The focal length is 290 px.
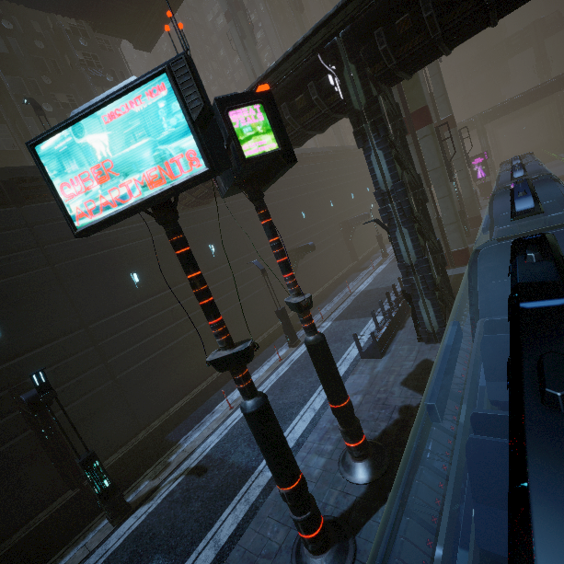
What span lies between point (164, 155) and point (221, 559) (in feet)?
29.5

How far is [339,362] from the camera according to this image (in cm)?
1372

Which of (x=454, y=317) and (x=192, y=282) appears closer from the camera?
(x=192, y=282)

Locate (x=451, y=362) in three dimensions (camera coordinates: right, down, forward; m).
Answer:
(2.23, 1.06, 3.83)

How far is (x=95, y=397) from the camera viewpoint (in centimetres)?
1381

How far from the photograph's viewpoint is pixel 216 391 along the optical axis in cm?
1604

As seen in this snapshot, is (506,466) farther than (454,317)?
No

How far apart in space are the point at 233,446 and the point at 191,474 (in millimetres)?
1620

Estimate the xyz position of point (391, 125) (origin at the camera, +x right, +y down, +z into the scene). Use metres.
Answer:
(4.63, -6.61, 12.40)

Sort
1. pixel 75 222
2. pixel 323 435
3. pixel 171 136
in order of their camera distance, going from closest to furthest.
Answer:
pixel 171 136 → pixel 75 222 → pixel 323 435

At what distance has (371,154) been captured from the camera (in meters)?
10.9

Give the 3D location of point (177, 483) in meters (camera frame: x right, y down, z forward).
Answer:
(-3.65, 7.03, 10.30)

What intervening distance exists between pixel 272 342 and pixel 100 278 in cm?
1066

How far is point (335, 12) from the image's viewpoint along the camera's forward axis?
893 cm

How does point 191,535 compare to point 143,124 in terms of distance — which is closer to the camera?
point 143,124

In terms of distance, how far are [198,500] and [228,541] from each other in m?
2.10

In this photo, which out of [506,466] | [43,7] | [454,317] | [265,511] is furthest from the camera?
[43,7]

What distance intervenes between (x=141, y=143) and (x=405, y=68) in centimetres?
994

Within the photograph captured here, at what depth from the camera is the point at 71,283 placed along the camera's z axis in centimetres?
1413

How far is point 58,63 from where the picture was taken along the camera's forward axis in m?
25.9

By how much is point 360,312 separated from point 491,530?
53.9 ft

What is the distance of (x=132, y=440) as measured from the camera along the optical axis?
14.6 meters

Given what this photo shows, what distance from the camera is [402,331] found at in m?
14.2
